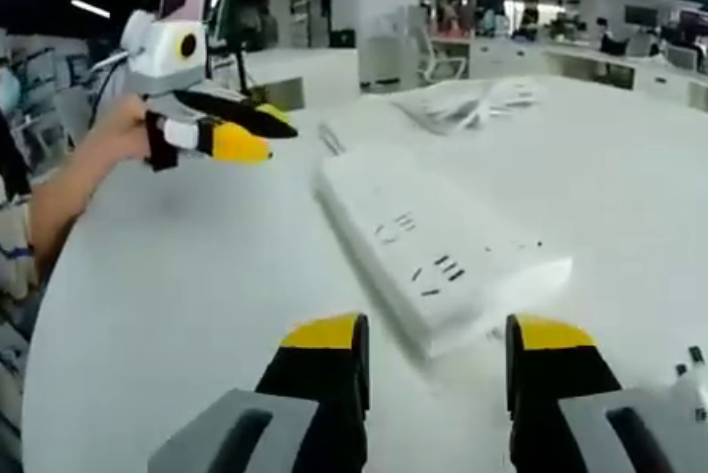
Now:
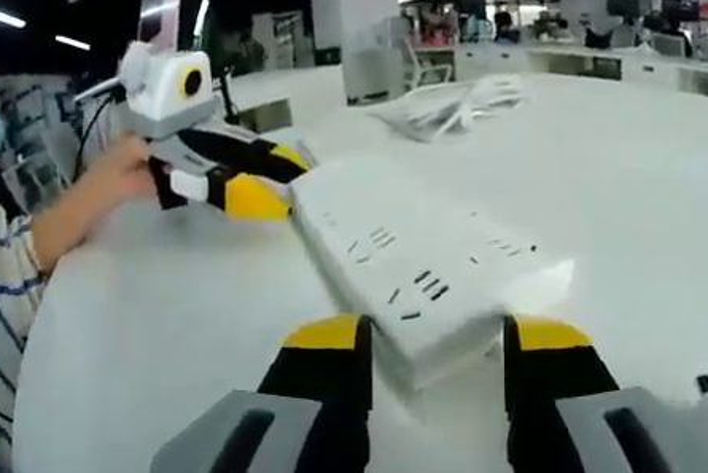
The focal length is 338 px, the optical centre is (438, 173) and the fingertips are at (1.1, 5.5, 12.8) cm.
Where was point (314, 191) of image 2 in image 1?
[343, 175]
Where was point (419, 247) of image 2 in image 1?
[438, 234]
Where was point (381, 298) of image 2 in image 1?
[404, 275]
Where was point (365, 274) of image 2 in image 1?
[390, 254]
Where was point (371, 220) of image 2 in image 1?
[395, 206]
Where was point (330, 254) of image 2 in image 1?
[358, 233]
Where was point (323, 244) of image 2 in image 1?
[352, 224]
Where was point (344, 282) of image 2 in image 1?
[371, 260]
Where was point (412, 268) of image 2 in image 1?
[433, 251]
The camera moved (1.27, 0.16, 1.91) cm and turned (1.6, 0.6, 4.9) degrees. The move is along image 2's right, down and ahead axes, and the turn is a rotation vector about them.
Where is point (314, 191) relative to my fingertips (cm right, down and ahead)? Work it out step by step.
In image 1: (343, 175)
Lens distortion: too large to triangulate
Estimated depth ≈ 23.4 cm
Right of the camera ≈ -9.0 cm
Down from the camera ≈ 1.3 cm
Offset = (right, down, depth) − fingertips = (-9.0, 1.3, 23.4) − (1.1, 5.5, 12.8) = (-10.1, -4.2, 10.6) cm
Between the fingers? no
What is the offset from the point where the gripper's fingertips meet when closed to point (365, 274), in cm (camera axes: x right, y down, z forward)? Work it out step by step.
In image 1: (390, 254)
Lens distortion: too large to triangulate
Estimated depth ≈ 15.0 cm
Right of the camera ≈ -3.4 cm
Down from the camera ≈ 4.7 cm
Offset = (right, down, depth) − fingertips = (-3.4, 4.7, 15.0) − (1.1, 5.5, 12.8) = (-4.5, -0.8, 2.2) cm
Between the fingers? no
